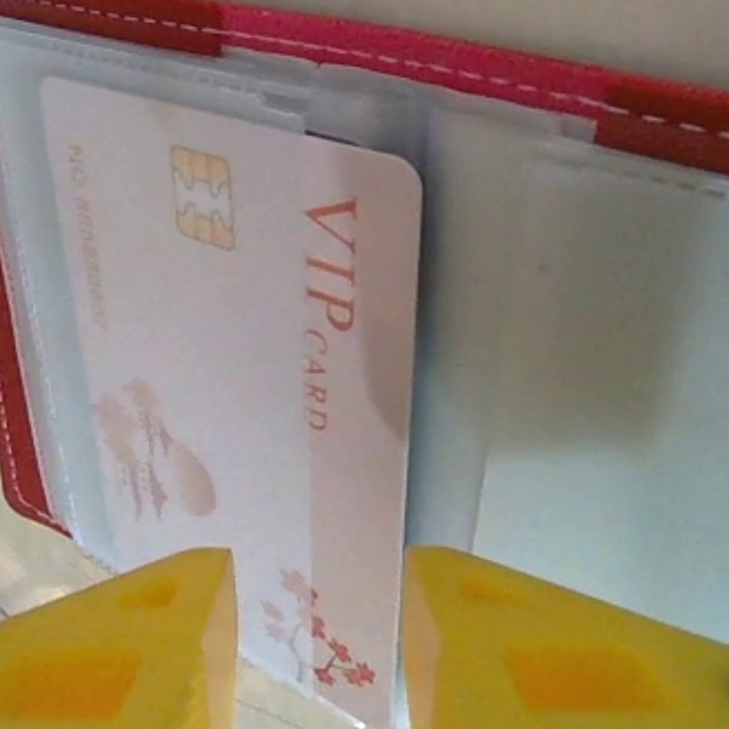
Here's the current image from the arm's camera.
how far away is the card holder at 721,403 from the camera in this shot
[m] Digits only.

0.077

Operator question: how far should I jog the arm left/right and up/down to center on the card holder at 721,403 (m)?

right 0.035, up 0.027

To aim at the pale credit card at 241,254, where should the TCP go, across and up or down (m)?

left 0.008, up 0.031

How far ahead of the fingertips, along the approach axis, is the pale credit card at 241,254 (m)? Digits only.

0.018

